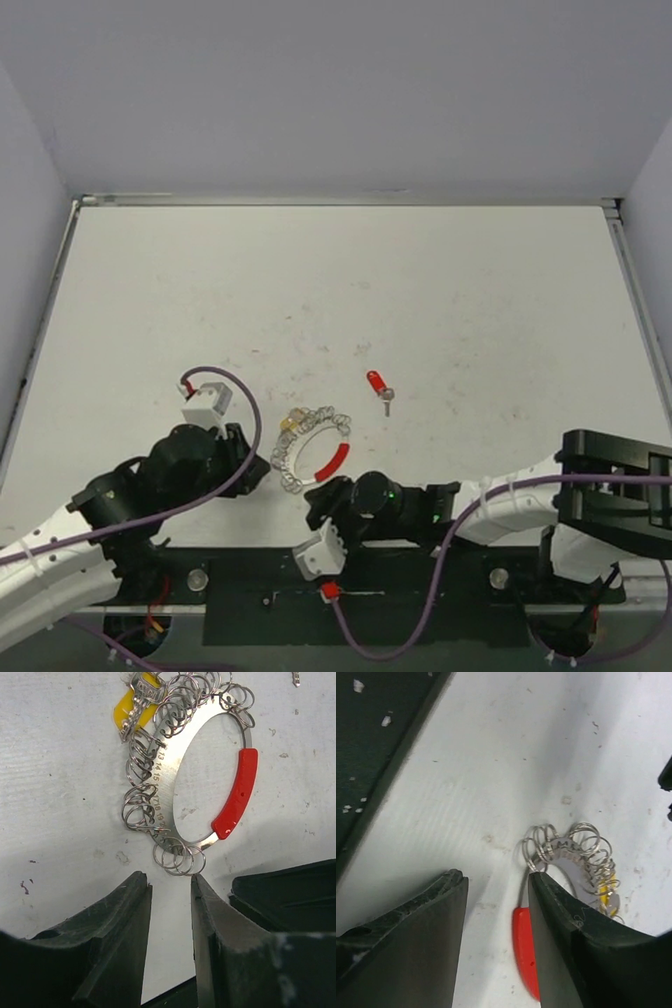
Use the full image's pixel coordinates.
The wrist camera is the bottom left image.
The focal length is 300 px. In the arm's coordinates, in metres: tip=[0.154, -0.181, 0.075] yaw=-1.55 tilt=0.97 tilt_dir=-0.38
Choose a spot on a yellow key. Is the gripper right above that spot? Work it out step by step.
Yellow key: at (129, 706)
Spot straight below the gripper: (123, 866)
Gap right in the image ~ 0.003 m
Gap up in the image ~ 0.108 m
Image right, in the arm's axes = (cos(yaw), sin(yaw)) = (cos(-1.55), sin(-1.55)) = (0.021, -1.000)
Image up, in the arm's axes = (-sin(yaw), cos(yaw)) = (1.000, 0.021)
Move = gap right * image right + gap up * image up = 0.003 * (0.021, -1.000) + 0.108 * (1.000, 0.021) = (0.108, -0.001) m
New position = tip + move = (0.154, -0.181) + (0.108, -0.001) = (0.262, -0.182) m
Distance to move = sqrt(0.108**2 + (-0.001)**2) = 0.108 m
Lined up (within 0.02 m)? 0.108 >= 0.02, so no
